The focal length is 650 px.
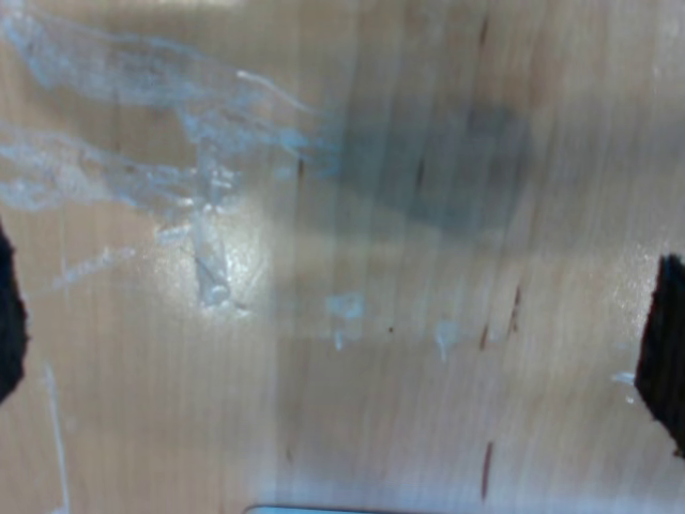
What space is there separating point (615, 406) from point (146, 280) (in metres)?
0.091

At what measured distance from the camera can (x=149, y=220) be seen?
0.113 metres

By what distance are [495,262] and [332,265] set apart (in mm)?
28

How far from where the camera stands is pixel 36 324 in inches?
4.86

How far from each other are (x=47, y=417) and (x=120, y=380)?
0.062ft

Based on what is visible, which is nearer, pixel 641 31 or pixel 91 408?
pixel 641 31

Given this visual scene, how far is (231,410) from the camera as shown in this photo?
5.11 inches

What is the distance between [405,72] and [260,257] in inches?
1.58

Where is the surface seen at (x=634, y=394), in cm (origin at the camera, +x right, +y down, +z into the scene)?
(5.3, 2.6, 12.3)

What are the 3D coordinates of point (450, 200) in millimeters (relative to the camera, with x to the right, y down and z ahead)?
(17, -9, 108)

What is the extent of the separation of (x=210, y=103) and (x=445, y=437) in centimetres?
7.7

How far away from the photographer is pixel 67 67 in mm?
102

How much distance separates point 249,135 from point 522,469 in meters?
0.085

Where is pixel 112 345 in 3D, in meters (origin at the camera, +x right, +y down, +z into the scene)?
(-0.045, 0.017, 0.125)

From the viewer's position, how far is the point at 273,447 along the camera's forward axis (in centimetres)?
13.3

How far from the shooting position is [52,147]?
0.108 meters

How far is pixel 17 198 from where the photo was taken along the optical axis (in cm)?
11.2

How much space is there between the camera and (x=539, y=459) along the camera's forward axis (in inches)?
5.16

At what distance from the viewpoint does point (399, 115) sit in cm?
10.3
